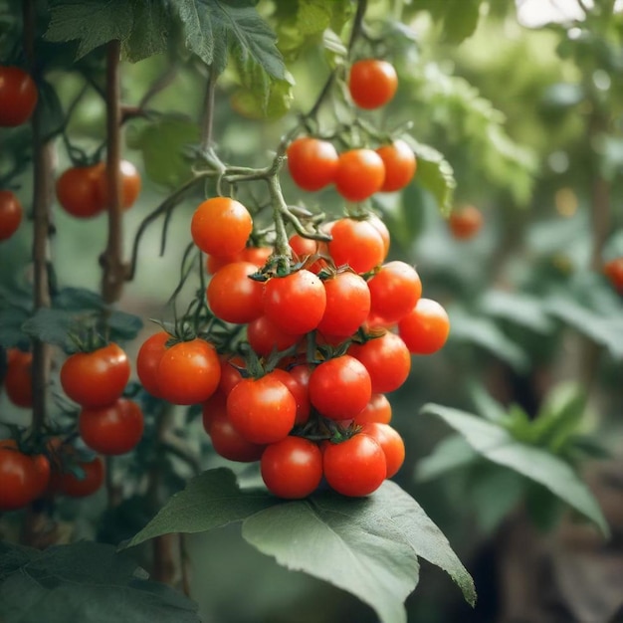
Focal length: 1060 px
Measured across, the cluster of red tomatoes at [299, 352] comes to 135 mm.
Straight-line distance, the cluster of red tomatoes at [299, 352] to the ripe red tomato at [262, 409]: 51 mm.
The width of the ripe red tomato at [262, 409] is 30 mm.
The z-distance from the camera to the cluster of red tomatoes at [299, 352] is 490 mm.
